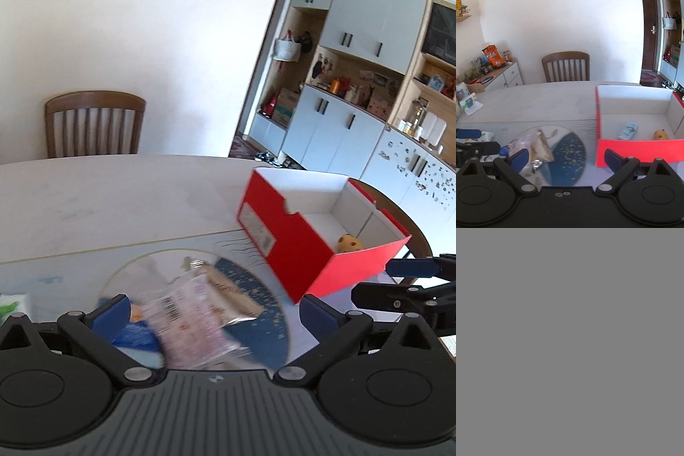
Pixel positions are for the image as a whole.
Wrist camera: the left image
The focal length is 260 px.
the yellow spotted toy @ (350,243) depth value - 0.47 m
3D dist the red box @ (288,242) to the yellow spotted toy @ (350,243) - 0.18 m
camera range gap the point at (306,51) over the point at (87,74) - 1.61 m
the point at (34,133) vs the red box @ (288,242) nearer - The red box @ (288,242)
the point at (245,341) camera distance - 0.30 m
distance from camera to the point at (85,178) - 0.47 m
d(the point at (34,133), the point at (306,51)) - 2.90 m
3D distance between the point at (245,341) and the point at (55,372) - 0.28 m
